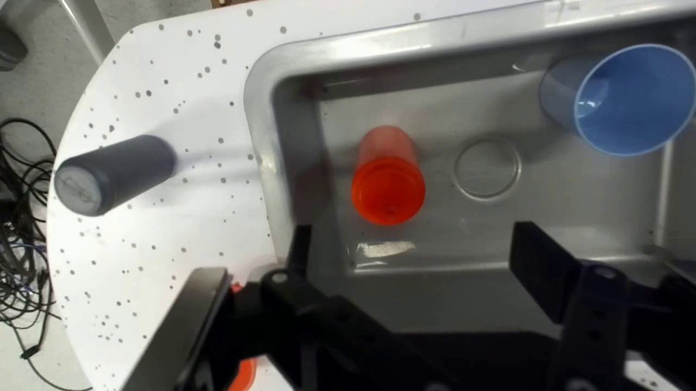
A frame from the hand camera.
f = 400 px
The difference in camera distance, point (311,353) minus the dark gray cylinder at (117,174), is -83 millimeters.
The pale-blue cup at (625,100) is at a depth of 195 millimeters.
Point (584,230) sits 259 millimeters from the camera.
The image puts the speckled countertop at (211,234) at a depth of 233 millimeters.
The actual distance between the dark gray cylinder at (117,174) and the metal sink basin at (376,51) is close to 128 millimeters.
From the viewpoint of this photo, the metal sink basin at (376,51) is 180 millimeters away.
